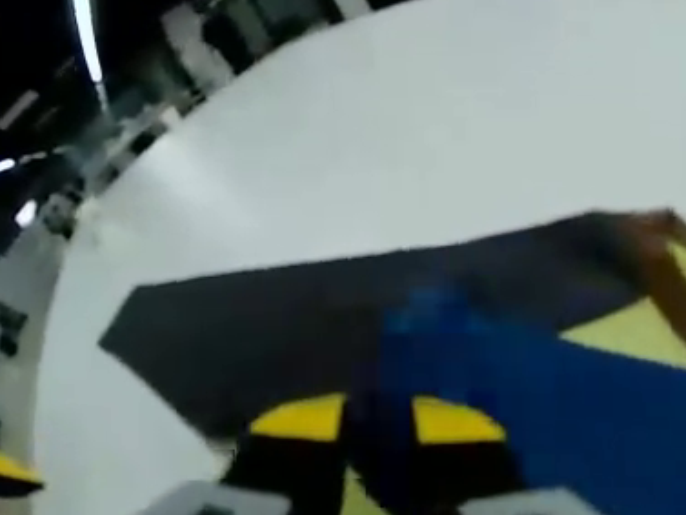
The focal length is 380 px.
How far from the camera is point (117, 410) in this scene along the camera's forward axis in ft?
0.85

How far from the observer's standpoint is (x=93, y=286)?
1.667 ft

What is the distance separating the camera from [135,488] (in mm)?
192

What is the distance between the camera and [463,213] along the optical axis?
0.737ft

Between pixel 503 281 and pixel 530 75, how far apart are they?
0.808 ft

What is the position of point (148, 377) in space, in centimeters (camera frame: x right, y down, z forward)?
(-15.6, 9.9, 26.9)

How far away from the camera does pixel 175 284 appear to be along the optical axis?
0.35 metres

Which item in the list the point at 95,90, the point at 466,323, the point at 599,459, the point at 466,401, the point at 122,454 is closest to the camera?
the point at 599,459

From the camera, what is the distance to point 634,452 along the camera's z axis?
3.51 inches

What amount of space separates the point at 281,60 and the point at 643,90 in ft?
3.94

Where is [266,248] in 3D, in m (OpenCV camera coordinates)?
(-0.063, -0.007, 0.313)

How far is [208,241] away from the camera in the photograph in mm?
386

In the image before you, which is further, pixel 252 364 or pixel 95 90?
pixel 95 90

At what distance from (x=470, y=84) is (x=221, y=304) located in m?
0.32

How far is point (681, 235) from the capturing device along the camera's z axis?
12.5 centimetres

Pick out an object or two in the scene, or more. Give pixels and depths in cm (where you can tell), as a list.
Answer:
- garment (679, 424)
- sleeve (372, 308): 20.5 cm

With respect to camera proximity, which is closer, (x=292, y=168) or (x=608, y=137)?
(x=608, y=137)

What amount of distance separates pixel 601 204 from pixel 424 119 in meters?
0.21
